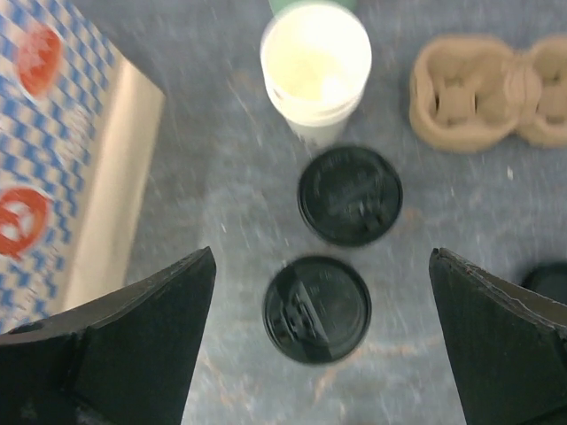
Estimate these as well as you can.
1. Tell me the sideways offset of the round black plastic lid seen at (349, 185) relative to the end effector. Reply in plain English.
With respect to the gripper tips, the lateral displacement of the round black plastic lid seen at (349, 185) is 22 millimetres to the right.
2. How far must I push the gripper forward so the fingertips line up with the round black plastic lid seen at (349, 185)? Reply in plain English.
The round black plastic lid seen at (349, 185) lies ahead of the gripper tips, along the gripper axis, by 136 millimetres.
